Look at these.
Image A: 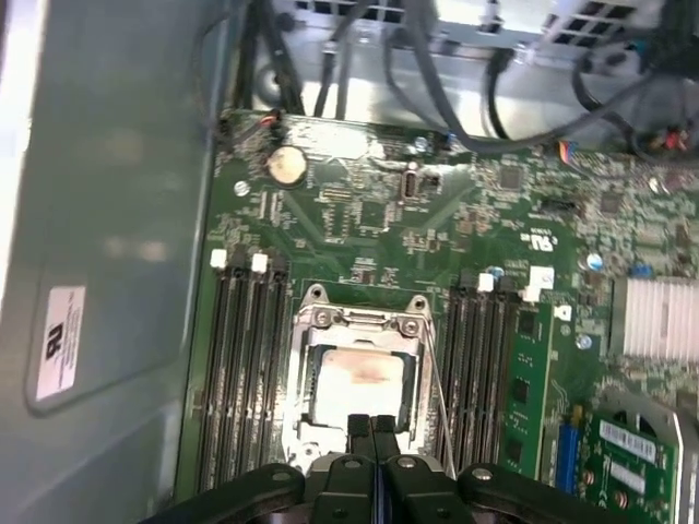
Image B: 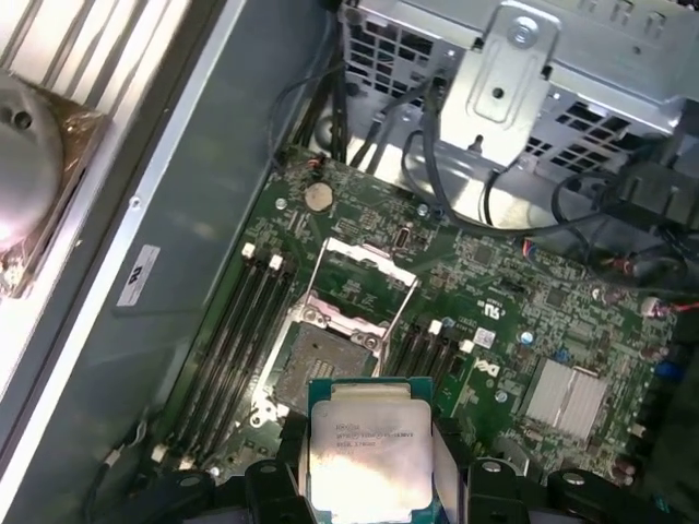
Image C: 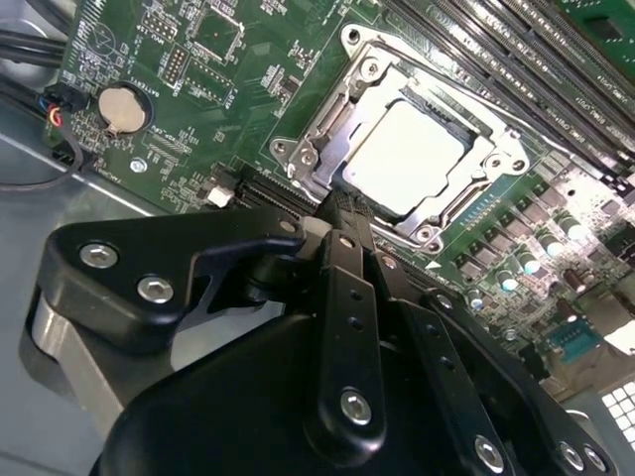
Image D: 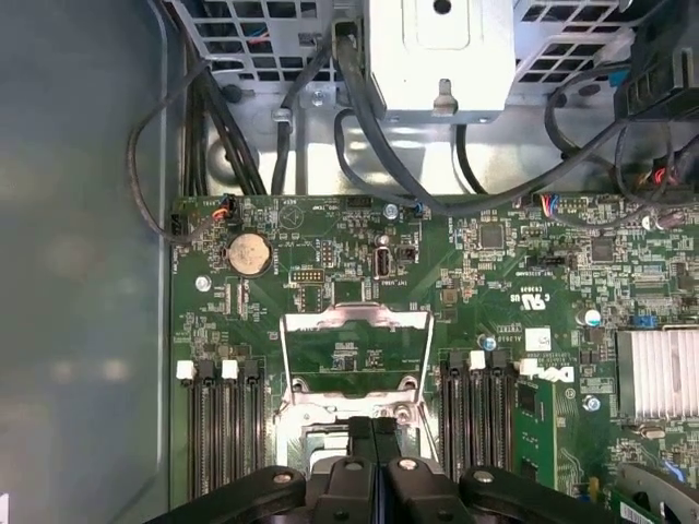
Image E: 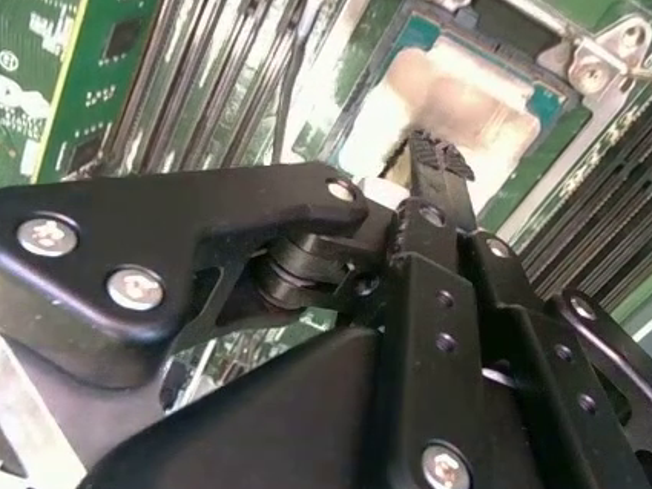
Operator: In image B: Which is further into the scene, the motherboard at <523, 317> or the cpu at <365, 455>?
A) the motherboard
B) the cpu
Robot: A
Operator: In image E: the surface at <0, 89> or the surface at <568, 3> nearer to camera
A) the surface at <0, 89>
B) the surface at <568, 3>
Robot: B
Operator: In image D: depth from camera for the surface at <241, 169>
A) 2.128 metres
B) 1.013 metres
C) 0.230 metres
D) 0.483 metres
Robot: C
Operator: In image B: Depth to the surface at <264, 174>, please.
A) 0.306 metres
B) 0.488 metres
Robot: A
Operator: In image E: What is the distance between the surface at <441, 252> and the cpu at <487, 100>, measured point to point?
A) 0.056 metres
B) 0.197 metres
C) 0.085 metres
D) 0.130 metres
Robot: A
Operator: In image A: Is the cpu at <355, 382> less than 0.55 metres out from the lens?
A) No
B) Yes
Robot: B
